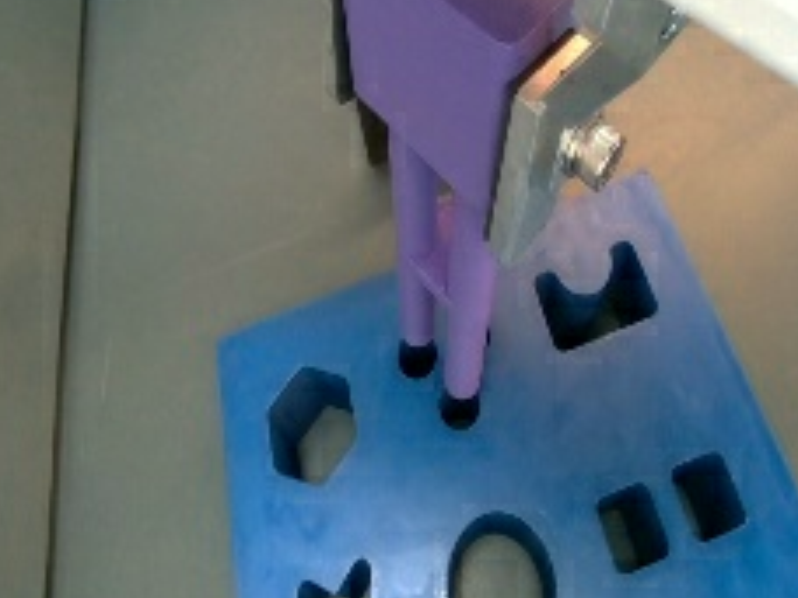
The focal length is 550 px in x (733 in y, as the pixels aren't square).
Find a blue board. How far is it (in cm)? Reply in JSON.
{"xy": [684, 554], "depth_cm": 21.4}
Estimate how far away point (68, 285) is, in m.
0.360
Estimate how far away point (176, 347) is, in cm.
33.2
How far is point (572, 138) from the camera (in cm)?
11.3
